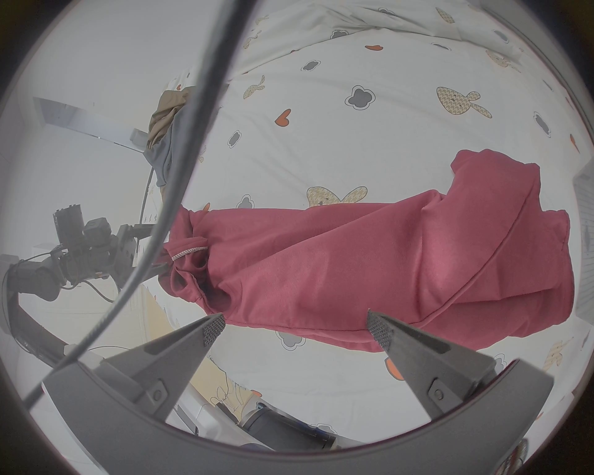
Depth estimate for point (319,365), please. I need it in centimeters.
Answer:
17.6 centimeters
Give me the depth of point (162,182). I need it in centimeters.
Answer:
50.2 centimeters
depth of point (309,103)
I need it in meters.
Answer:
0.232 meters
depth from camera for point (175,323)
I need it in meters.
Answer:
0.397 meters
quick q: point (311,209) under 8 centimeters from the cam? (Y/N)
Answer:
N
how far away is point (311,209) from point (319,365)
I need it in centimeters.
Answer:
20.0 centimeters
